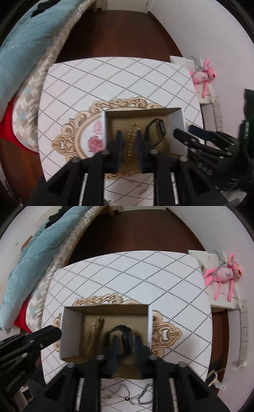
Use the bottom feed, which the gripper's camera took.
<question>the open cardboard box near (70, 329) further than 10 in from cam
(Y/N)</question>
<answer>N</answer>
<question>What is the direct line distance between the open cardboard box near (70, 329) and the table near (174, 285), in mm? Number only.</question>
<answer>273</answer>
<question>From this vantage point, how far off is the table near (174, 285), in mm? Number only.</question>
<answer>214</answer>
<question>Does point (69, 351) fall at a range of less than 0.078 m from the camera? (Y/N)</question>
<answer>N</answer>
